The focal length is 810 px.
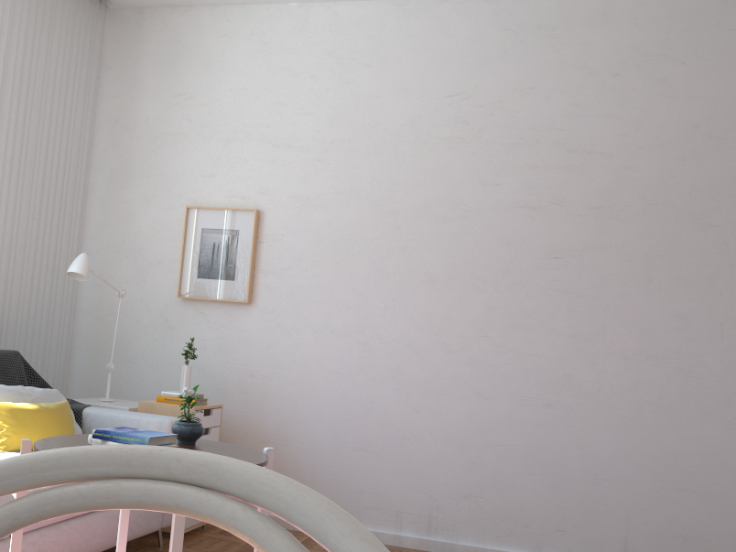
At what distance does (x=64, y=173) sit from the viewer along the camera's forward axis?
4.46 m

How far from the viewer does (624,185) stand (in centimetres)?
410

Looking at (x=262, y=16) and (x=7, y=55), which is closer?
(x=7, y=55)

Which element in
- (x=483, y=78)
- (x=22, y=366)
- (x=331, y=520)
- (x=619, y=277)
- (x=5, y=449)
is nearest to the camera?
(x=331, y=520)

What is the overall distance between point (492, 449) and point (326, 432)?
0.88 metres

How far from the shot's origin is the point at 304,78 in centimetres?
457

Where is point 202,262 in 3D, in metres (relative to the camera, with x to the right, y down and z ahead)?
(-0.93, -0.08, 4.55)

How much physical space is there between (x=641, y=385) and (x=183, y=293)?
2.48 meters

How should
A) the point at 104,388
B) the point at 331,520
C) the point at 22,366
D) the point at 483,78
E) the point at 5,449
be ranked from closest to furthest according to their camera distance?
the point at 331,520
the point at 5,449
the point at 22,366
the point at 483,78
the point at 104,388

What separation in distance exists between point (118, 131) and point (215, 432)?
1.93 m

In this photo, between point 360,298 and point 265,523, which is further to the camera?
point 360,298

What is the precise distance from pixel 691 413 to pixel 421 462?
133cm

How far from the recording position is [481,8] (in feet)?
14.3

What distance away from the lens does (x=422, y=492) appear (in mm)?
4158

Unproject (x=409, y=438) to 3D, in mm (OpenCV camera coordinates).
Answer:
(217, 845, 4207)

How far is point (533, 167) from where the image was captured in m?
4.22

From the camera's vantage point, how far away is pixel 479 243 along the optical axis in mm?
4235

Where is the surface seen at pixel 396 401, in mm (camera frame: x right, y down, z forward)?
(151, 660, 4247)

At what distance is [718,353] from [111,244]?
3.33 meters

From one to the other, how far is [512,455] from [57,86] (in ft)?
10.2

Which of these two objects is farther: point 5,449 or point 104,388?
point 104,388

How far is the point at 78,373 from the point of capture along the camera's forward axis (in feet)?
15.5

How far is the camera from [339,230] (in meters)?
4.43
